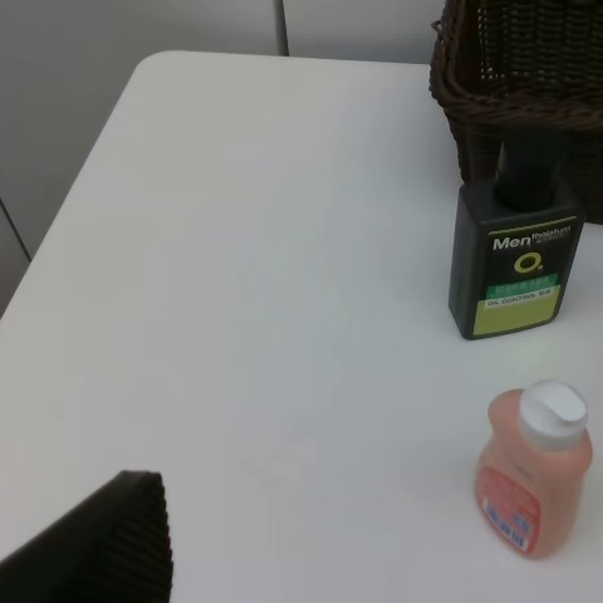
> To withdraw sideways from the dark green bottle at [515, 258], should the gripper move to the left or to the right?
Left
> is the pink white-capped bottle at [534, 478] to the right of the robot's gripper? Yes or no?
Yes
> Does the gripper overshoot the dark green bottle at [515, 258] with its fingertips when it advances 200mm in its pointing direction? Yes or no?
No
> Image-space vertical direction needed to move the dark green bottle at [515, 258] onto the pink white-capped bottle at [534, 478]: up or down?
Down
